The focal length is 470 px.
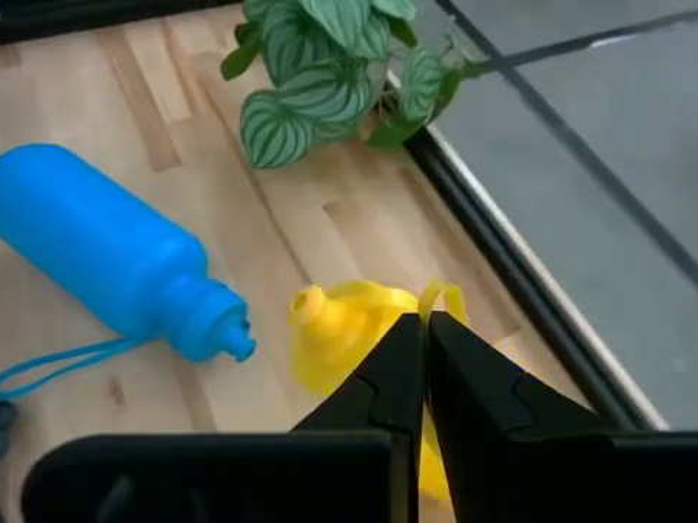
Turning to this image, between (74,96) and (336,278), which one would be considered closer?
(336,278)

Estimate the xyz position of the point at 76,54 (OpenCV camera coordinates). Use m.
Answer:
(-0.258, -0.197, 0.469)

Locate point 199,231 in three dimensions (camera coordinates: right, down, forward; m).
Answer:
(-0.113, -0.023, 0.374)

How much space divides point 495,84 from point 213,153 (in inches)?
65.57

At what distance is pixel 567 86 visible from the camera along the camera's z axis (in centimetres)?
184.2

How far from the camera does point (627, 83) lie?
1882 mm

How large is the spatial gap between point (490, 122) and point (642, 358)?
37.24 inches

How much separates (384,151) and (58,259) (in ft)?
0.86

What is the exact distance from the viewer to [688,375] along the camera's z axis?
4.079 feet

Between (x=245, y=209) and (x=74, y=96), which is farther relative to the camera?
(x=74, y=96)

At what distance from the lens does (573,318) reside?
33.7 centimetres

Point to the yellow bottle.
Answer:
[361,349]

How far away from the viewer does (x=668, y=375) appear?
124.0 cm

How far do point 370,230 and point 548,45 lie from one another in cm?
201.8

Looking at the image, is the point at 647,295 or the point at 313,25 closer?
the point at 313,25

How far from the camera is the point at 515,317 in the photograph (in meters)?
0.35

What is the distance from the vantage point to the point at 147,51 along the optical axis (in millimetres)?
477

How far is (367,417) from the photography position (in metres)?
0.06
